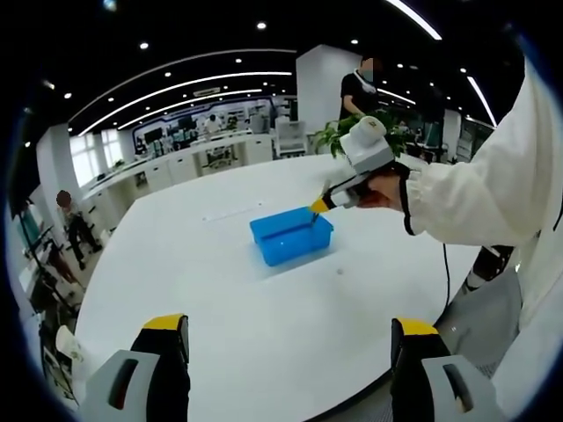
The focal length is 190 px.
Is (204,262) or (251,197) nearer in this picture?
(204,262)

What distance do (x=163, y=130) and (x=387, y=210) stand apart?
5.466m

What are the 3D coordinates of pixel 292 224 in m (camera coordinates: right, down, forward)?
(0.001, -0.008, 0.489)

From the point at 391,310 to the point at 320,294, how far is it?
137 mm

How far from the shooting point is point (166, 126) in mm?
3733

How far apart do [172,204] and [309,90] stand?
317.1 centimetres

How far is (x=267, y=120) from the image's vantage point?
2.960m

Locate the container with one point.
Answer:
(290,236)

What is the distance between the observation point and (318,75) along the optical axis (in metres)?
2.278

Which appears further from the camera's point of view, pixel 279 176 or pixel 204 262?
pixel 279 176

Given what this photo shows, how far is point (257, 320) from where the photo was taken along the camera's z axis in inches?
11.12

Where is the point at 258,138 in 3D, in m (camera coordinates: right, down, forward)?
(-0.485, -1.279, 2.415)

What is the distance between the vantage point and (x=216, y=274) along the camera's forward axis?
370 mm

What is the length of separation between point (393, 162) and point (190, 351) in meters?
0.437

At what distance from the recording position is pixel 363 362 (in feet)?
0.679

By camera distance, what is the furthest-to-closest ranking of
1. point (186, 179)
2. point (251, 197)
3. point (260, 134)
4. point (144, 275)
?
point (260, 134) → point (186, 179) → point (251, 197) → point (144, 275)

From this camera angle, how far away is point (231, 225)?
530 millimetres

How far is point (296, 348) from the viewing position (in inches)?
9.39
